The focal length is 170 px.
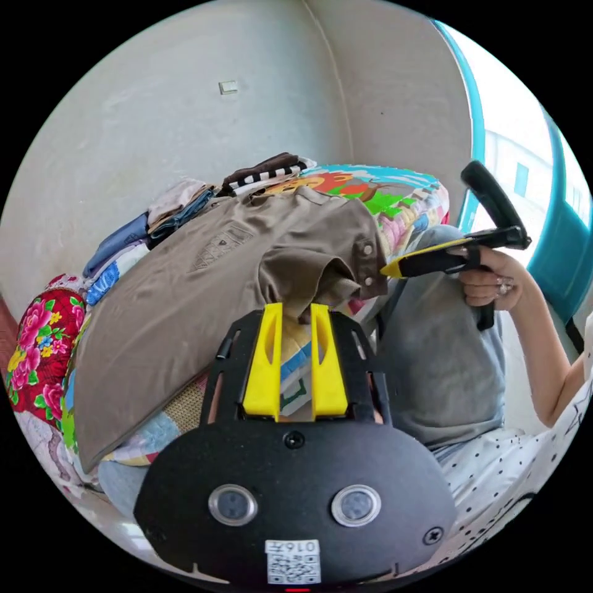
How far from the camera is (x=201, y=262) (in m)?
0.330

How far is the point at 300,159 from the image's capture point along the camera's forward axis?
70.1cm

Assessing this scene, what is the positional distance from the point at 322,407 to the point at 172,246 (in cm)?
68.5

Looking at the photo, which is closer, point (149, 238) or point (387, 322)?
point (387, 322)

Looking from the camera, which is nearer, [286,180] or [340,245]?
[340,245]

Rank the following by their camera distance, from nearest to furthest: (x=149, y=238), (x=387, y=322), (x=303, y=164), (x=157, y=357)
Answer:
(x=157, y=357) < (x=387, y=322) < (x=149, y=238) < (x=303, y=164)

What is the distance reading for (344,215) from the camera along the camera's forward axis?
0.986ft

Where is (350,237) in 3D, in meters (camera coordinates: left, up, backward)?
(-0.082, 0.104, -0.264)

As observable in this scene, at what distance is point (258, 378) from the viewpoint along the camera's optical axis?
0.071 meters

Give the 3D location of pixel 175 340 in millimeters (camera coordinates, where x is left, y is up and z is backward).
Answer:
(188, -58, -218)

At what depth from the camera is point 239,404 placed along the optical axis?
61 millimetres

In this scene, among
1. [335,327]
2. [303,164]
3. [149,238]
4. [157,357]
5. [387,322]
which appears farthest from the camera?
[303,164]

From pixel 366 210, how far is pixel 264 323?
30.3 centimetres

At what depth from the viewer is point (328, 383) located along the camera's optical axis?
6.9cm

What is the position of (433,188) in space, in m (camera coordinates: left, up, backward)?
(-0.447, 0.379, -0.402)

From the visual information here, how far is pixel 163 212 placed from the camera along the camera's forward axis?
55.6 cm

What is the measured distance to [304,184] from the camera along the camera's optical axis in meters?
0.597

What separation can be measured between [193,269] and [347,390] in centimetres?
37.5

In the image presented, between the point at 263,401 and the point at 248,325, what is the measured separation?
48mm

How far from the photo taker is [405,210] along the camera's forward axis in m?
0.336

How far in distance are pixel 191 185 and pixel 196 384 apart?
3.133ft

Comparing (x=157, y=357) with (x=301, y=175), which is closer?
(x=157, y=357)

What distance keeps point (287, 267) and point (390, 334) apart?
0.722 feet
